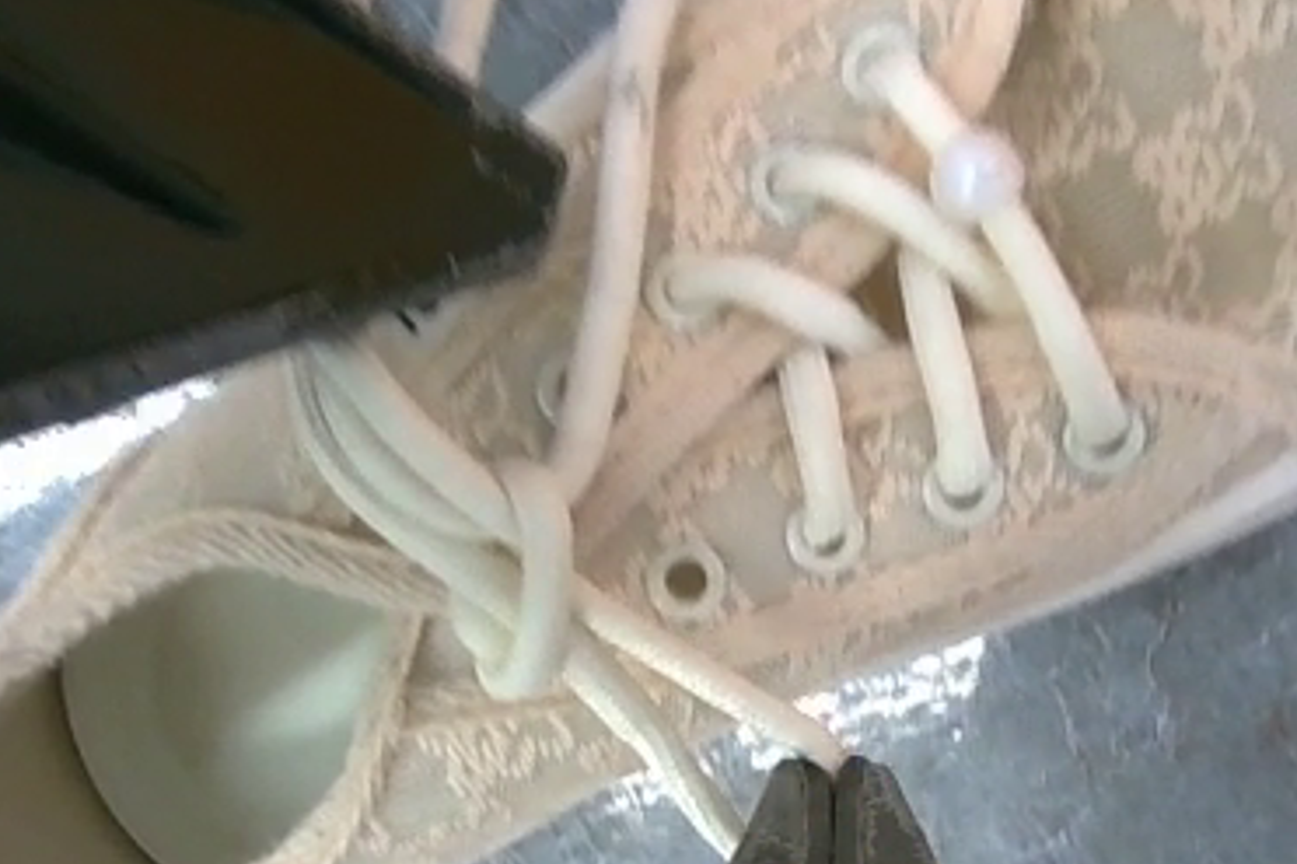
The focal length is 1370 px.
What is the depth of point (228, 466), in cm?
15.3
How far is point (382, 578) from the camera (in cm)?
14.7
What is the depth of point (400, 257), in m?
0.12
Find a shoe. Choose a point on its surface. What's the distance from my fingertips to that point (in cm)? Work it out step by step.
Where the fingertips would meet: pixel (839, 796), depth ≈ 14.9 cm
Shoe: pixel (1130, 145), depth ≈ 15.6 cm
Ahead = object depth − fingertip depth = 15.6 − 14.9 = 0.7 cm
Right of the fingertips ≈ 3.3 cm
Down from the fingertips ≈ -7.3 cm
Straight-line distance = √(ahead² + right² + down²) = √(0.7² + 3.3² + (-7.3)²) = 8.0 cm
